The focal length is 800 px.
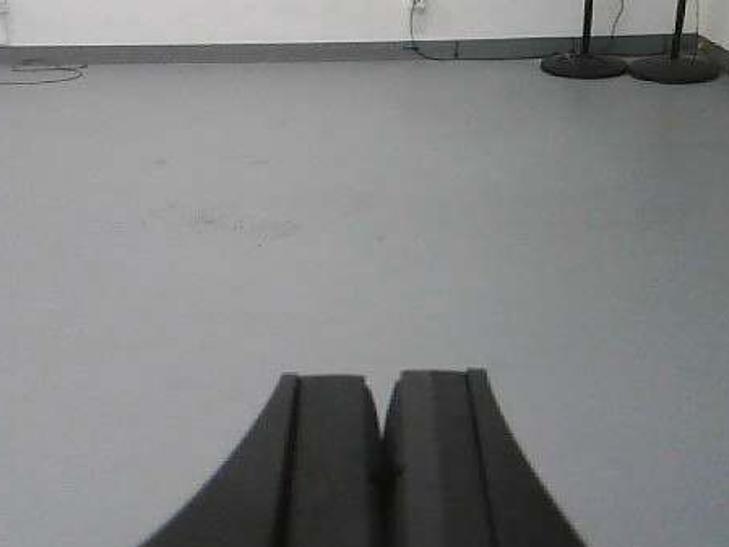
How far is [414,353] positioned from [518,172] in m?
1.062

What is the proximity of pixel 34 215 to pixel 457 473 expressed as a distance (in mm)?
2440

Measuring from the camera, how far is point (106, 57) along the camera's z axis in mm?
3907

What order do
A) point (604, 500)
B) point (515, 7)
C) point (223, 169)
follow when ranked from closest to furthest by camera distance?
point (604, 500), point (223, 169), point (515, 7)

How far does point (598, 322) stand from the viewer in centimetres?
174.8

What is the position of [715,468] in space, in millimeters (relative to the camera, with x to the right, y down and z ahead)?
(580, 321, 1347)

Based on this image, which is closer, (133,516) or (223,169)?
(133,516)

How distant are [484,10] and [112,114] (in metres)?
1.767

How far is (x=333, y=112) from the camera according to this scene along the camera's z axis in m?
3.132

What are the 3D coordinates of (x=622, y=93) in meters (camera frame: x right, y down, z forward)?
(1.061, -0.742, 3.250)

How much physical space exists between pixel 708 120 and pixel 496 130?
2.593ft

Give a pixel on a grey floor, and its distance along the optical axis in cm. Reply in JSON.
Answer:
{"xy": [122, 275], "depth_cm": 201.2}

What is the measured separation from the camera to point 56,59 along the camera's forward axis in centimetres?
392.6

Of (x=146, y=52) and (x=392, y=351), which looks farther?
(x=146, y=52)

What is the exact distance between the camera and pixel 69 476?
4.549ft

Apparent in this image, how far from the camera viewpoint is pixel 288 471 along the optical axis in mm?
117

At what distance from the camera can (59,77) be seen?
3.713m

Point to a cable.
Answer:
(33, 67)

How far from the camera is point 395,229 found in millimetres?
2192
